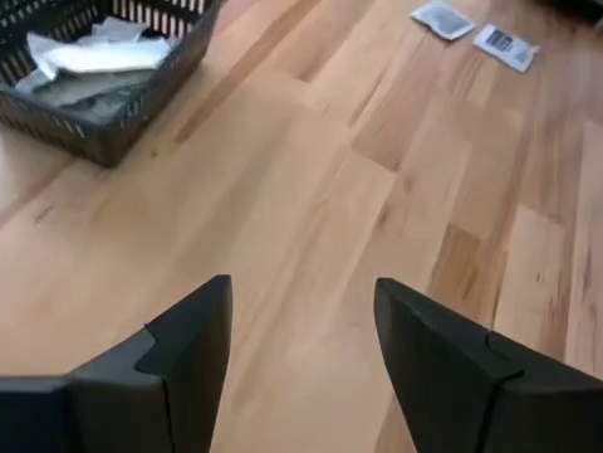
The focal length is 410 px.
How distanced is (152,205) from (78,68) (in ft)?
0.304

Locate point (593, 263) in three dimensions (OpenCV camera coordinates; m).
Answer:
(0.201, 0.026, 0.294)

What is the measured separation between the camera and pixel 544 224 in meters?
0.303

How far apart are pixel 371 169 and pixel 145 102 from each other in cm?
15.6

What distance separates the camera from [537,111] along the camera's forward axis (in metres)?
0.377

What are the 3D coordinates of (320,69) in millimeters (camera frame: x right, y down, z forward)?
(15, -129, 339)

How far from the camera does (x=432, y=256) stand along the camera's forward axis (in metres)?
0.264

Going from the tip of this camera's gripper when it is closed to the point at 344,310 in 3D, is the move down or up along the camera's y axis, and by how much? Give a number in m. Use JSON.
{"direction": "down", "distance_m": 0.027}

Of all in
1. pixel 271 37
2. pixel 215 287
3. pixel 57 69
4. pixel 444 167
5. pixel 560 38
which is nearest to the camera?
pixel 215 287

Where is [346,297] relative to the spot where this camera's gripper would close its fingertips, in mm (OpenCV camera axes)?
(22, 20, 125)

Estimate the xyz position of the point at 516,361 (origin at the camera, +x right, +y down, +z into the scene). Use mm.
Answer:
(34, 21, 66)

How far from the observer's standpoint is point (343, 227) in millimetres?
260

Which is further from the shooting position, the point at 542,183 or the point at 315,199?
the point at 542,183

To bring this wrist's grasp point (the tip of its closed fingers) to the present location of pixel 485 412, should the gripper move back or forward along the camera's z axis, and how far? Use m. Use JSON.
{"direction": "back", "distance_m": 0.046}

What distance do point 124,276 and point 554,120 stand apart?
0.379m

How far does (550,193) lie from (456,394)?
30.3 centimetres

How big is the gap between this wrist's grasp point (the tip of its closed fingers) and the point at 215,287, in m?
0.027

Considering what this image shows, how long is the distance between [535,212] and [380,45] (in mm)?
196

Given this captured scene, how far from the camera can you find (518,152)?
33.9cm

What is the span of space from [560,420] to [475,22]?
1.574 ft

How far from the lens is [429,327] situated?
0.261 ft

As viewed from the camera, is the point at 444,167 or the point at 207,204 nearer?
the point at 207,204

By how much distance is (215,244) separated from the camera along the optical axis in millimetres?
233

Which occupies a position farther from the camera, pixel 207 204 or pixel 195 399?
pixel 207 204

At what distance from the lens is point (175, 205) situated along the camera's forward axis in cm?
23.9

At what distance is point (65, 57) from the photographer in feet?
0.772

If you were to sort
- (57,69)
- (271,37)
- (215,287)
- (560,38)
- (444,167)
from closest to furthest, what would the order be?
(215,287)
(57,69)
(444,167)
(271,37)
(560,38)
